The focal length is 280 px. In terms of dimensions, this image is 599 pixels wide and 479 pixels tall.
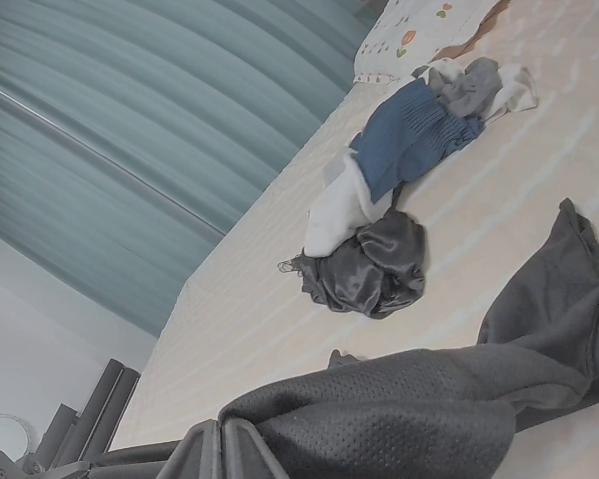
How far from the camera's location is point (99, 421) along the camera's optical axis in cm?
169.9

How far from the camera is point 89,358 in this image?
2086mm

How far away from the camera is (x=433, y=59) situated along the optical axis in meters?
0.561

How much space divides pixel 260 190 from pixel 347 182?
1.410m

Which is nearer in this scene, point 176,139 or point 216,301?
point 216,301

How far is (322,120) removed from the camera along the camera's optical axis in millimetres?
1587

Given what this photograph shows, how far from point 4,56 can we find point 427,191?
100.65 inches

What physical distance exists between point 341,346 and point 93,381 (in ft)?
9.434

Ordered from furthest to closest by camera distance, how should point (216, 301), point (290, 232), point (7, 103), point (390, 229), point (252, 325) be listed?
point (7, 103), point (216, 301), point (290, 232), point (252, 325), point (390, 229)

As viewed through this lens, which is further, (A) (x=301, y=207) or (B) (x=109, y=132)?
(B) (x=109, y=132)

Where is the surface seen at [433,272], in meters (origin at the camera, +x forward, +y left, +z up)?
(0.345, -0.167, -0.036)

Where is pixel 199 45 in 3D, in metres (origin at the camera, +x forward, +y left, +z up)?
(1.313, 0.464, 1.077)

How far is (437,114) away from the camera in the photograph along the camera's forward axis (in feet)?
1.342

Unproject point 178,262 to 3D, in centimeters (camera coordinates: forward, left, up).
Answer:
(211.3, 96.5, -17.8)

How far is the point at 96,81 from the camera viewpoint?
4.333ft

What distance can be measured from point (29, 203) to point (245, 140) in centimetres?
198.4

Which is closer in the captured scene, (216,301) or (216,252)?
(216,301)

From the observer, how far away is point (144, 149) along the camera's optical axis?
1601mm

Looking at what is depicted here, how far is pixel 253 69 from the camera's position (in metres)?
1.420

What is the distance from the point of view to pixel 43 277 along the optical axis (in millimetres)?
2056

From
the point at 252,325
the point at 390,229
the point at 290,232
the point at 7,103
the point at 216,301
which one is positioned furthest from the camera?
the point at 7,103

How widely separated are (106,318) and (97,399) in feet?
2.843

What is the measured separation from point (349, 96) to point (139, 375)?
284.0 cm
